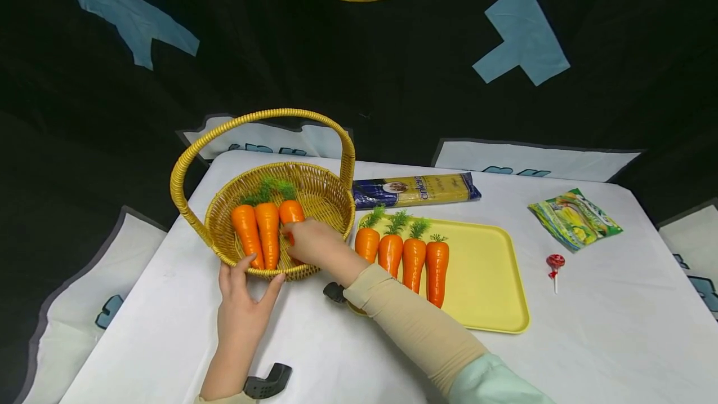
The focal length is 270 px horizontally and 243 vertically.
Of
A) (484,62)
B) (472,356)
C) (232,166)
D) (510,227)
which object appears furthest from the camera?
(232,166)

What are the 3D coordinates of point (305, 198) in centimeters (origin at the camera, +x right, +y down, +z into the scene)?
(-11.5, -0.9, 59.1)

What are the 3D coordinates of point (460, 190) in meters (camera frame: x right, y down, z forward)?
(0.220, -0.027, 0.584)

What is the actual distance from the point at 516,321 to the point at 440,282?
0.14 meters

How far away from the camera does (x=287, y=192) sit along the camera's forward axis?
1.850ft

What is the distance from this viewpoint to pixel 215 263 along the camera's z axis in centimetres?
49.7

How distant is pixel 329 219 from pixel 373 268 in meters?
0.22

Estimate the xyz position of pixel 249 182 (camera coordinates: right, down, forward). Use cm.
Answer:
(-21.5, -4.4, 54.8)

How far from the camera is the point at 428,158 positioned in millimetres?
638

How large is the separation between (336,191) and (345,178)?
0.07 metres

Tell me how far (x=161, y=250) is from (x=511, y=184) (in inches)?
29.47

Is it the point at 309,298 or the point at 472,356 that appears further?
the point at 309,298

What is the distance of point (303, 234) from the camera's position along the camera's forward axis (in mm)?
417

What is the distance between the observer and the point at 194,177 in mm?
623

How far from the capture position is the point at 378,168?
66.0 centimetres

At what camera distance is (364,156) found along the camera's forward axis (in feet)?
2.12

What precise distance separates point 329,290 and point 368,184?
0.888 ft

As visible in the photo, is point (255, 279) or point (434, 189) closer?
point (255, 279)

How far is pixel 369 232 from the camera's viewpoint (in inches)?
19.97

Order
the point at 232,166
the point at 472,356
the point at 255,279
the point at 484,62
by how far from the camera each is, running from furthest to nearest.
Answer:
the point at 232,166
the point at 255,279
the point at 484,62
the point at 472,356

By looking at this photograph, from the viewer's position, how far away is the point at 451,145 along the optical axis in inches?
23.32

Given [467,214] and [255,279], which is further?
[467,214]

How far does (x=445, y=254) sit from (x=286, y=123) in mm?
422
